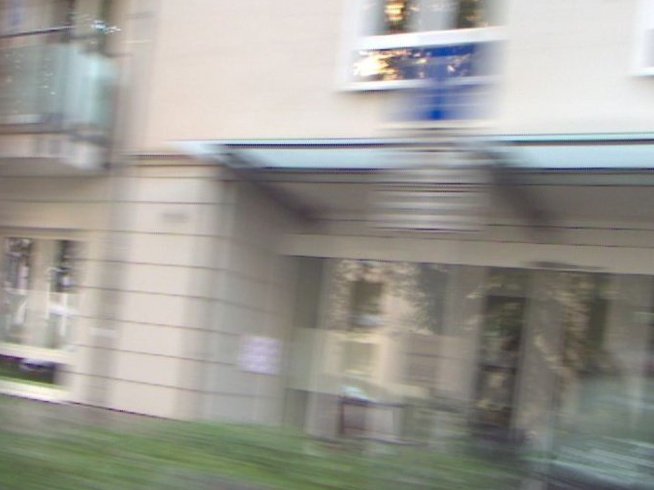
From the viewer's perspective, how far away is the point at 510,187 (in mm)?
8717

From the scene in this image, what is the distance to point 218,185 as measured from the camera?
10.4m

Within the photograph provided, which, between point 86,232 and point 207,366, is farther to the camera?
point 86,232

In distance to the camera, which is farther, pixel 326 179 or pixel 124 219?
pixel 124 219

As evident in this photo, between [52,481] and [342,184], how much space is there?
5605mm

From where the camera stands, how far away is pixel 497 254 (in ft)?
33.5

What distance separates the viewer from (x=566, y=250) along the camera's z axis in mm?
9872

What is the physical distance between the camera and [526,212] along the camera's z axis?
8.95m

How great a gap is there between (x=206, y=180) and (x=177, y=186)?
0.38 metres

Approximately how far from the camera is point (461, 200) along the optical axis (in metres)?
5.35

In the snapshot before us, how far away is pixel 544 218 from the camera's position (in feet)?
31.3

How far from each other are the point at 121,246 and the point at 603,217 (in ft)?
17.1

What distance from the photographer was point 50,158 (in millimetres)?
10457

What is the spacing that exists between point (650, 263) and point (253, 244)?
4.19 metres

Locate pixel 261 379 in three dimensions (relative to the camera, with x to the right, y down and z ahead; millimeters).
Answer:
(-782, 1511, 11106)

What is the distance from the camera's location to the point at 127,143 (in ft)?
36.0

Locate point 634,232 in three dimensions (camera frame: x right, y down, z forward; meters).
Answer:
(2.98, -0.09, 9.57)

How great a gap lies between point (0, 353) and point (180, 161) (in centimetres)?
702

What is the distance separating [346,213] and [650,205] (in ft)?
11.5

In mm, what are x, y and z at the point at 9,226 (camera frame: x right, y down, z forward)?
(-1248, -72, 3732)

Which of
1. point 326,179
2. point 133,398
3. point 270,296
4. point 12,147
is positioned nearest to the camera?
point 12,147

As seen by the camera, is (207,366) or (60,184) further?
(60,184)

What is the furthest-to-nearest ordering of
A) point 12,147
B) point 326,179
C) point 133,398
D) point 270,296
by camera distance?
point 270,296 → point 133,398 → point 326,179 → point 12,147
